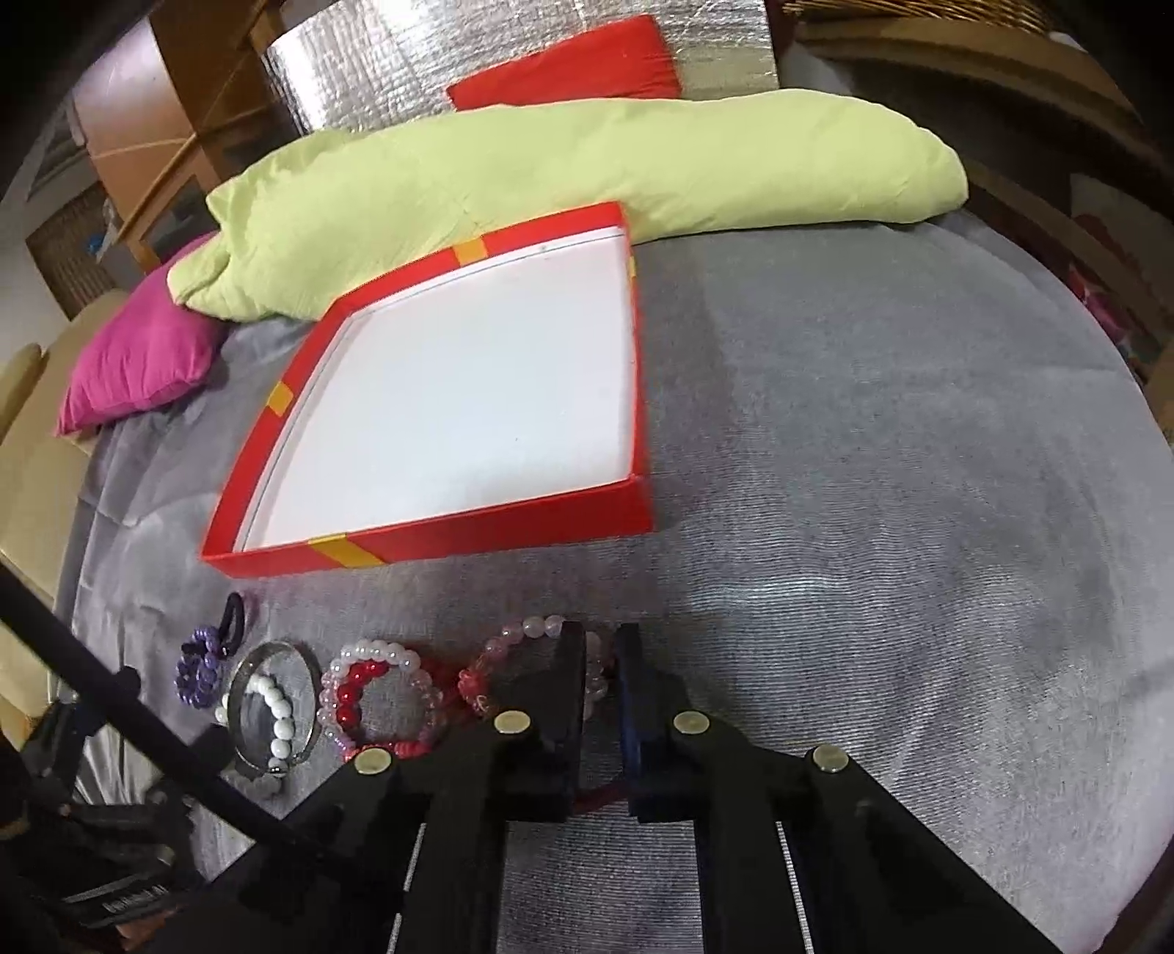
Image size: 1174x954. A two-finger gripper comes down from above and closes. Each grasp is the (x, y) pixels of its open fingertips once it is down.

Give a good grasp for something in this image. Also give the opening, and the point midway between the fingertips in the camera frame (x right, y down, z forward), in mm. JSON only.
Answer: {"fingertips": [[316, 724], [452, 646]], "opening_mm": 74, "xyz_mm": [-81, 64, 144]}

